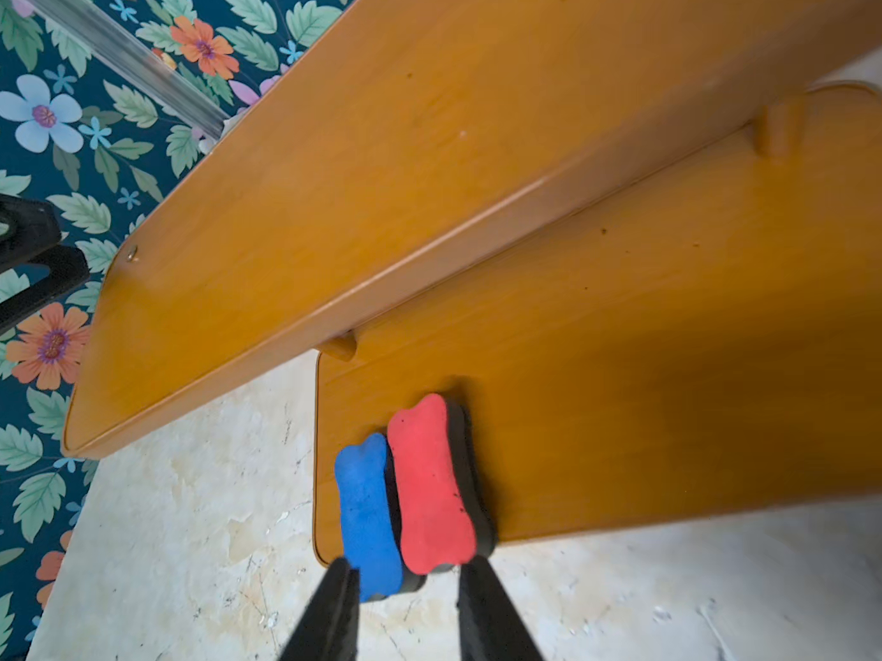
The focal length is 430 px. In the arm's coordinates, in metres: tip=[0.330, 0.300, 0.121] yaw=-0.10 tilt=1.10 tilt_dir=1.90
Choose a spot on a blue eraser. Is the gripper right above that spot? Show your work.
Blue eraser: at (360, 468)
Spot straight below the gripper: (569, 579)
Offset right in the picture ≈ -0.088 m
Offset up in the picture ≈ 0.045 m
Picture right, in the arm's axes = (cos(yaw), sin(yaw)) = (cos(-0.10), sin(-0.10)) = (0.995, -0.100)
Picture up, in the arm's axes = (-sin(yaw), cos(yaw)) = (0.100, 0.995)
Move = offset right · picture right + offset up · picture up = -0.088 · (0.995, -0.100) + 0.045 · (0.100, 0.995) = (-0.083, 0.054) m
Goal = tip + move = (0.330, 0.300) + (-0.083, 0.054) = (0.247, 0.354) m
Distance to move = √((-0.083)² + 0.054²) = 0.099 m
Lined up (within 0.02 m)? 0.099 ≥ 0.02, so no
